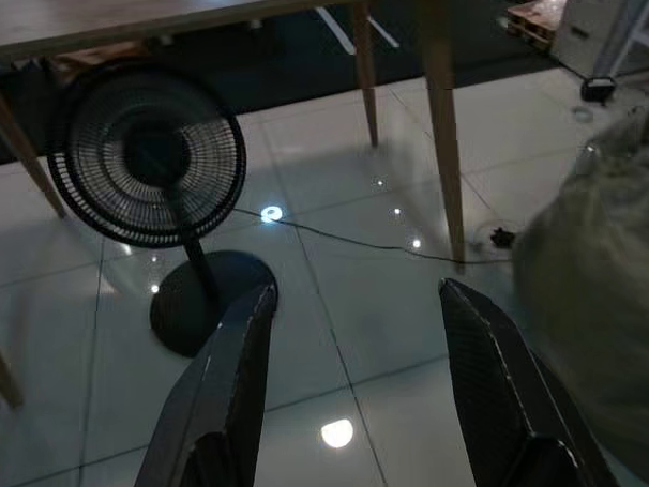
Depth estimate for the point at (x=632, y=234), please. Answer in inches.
I'd estimate 26.9 in.
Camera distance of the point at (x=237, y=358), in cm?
Depth: 8.0 cm.
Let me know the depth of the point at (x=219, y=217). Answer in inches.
It's 33.8 in away.
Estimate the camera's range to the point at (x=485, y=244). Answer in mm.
Close to 1243 mm.
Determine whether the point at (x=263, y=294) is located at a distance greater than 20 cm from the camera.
no
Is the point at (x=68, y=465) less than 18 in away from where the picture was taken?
no
